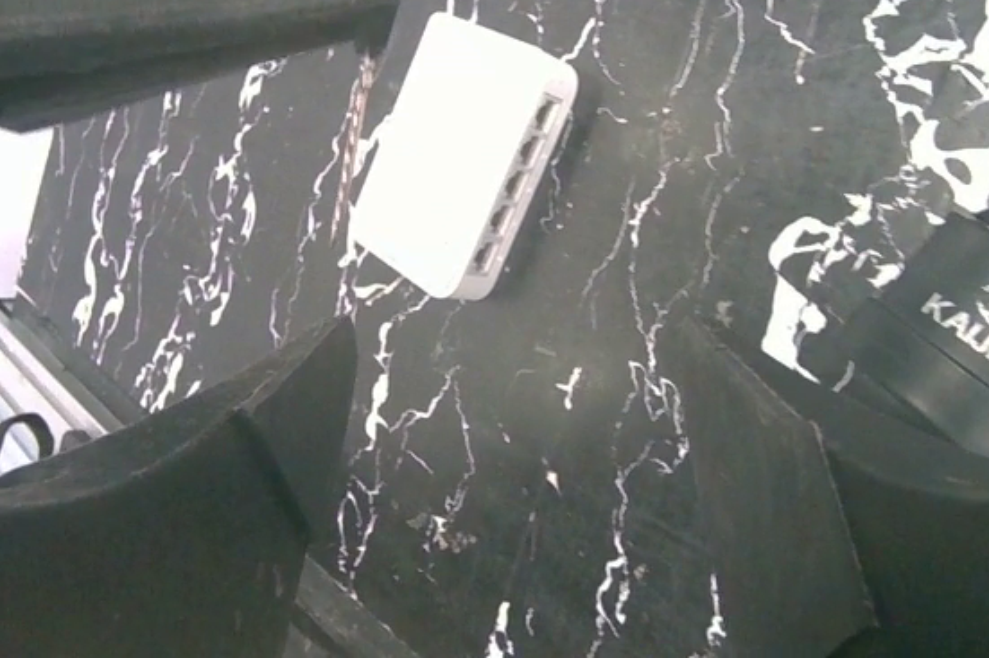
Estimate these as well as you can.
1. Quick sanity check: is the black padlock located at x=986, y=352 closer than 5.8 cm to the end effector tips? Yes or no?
no
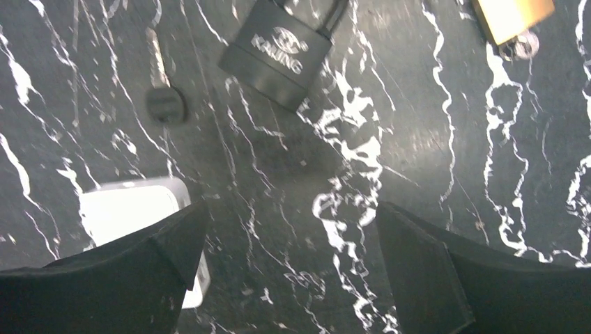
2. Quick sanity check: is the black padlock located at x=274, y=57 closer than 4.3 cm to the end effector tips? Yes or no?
no
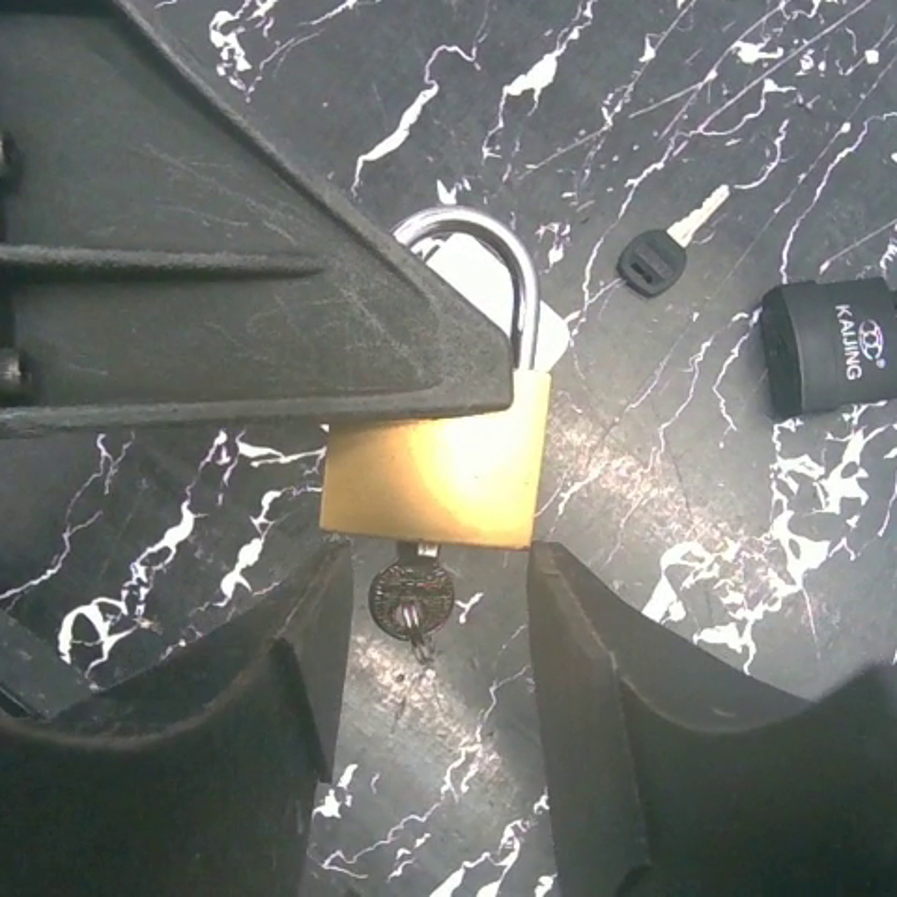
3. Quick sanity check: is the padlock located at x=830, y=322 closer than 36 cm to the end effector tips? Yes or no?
yes
